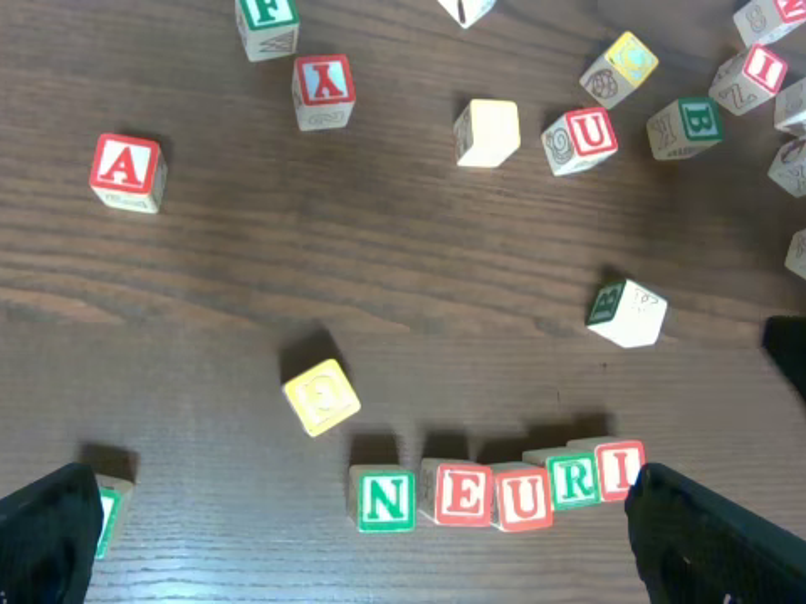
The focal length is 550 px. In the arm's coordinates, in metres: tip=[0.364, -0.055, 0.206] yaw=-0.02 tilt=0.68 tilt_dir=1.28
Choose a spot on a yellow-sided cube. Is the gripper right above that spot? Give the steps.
Yellow-sided cube: pixel (319, 393)
Spot straight below the gripper: (275, 437)
Gap right in the image ~ 0.021 m
Gap up in the image ~ 0.023 m
Image right, in the arm's axes = (cos(yaw), sin(yaw)) = (cos(-0.02), sin(-0.02)) = (1.000, -0.020)
Image up, in the arm's axes = (-sin(yaw), cos(yaw)) = (0.020, 1.000)
Move = gap right * image right + gap up * image up = 0.021 * (1.000, -0.020) + 0.023 * (0.020, 1.000) = (0.021, 0.023) m
New position = tip + move = (0.364, -0.055) + (0.021, 0.023) = (0.385, -0.032) m
Length of the move = sqrt(0.021**2 + 0.023**2) = 0.031 m
Lined up (within 0.02 m)? 0.031 >= 0.02, so no
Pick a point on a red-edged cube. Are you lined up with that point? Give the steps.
Red-edged cube: pixel (454, 480)
Spot straight below the gripper: (275, 437)
Gap right in the image ~ 0.091 m
Gap up in the image ~ -0.020 m
Image right, in the arm's axes = (cos(yaw), sin(yaw)) = (cos(-0.02), sin(-0.02)) = (1.000, -0.020)
Image up, in the arm's axes = (-sin(yaw), cos(yaw)) = (0.020, 1.000)
Move = gap right * image right + gap up * image up = 0.091 * (1.000, -0.020) + (-0.020) * (0.020, 1.000) = (0.091, -0.022) m
New position = tip + move = (0.364, -0.055) + (0.091, -0.022) = (0.455, -0.077) m
Length of the move = sqrt(0.091**2 + (-0.022)**2) = 0.094 m
Lined up (within 0.02 m)? 0.094 >= 0.02, so no
